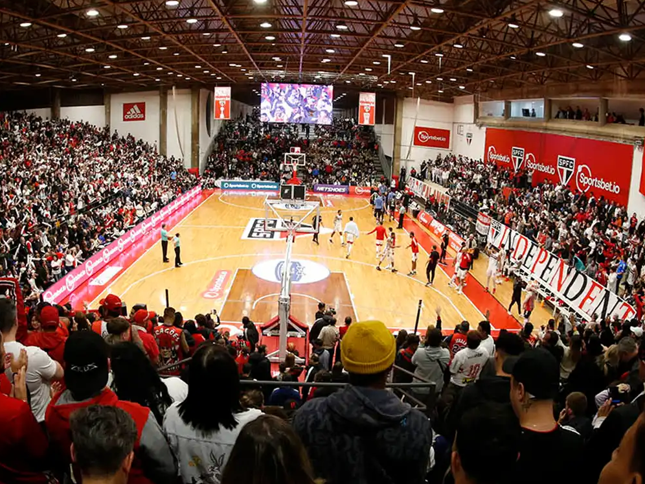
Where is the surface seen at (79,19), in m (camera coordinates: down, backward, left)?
(-8.03, -21.43, 8.79)

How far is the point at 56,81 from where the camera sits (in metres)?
36.3

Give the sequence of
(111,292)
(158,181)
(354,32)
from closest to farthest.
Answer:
(111,292), (354,32), (158,181)

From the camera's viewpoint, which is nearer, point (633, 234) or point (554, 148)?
point (633, 234)

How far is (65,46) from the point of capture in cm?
2388

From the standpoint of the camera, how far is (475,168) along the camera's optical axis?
122ft

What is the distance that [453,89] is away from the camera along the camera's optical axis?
4025cm

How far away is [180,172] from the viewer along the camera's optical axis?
135ft

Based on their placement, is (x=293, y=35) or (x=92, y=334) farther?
(x=293, y=35)

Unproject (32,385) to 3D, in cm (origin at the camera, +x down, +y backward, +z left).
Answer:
(96, -395, 194)

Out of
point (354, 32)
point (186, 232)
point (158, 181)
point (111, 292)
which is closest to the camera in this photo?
point (111, 292)

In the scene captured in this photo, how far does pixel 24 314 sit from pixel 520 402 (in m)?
5.11

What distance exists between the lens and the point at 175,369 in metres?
7.71

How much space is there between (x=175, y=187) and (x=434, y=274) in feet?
66.3

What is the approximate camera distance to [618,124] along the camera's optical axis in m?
23.8

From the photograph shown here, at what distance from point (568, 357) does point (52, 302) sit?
12875 millimetres

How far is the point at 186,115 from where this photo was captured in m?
44.9

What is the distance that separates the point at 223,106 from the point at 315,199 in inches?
360

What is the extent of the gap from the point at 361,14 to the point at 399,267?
31.3ft

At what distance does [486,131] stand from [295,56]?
14804mm

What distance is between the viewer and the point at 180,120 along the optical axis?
44.9 meters

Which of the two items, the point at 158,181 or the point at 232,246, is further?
the point at 158,181

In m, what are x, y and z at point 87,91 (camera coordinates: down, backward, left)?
(-11.44, -44.92, 17.79)
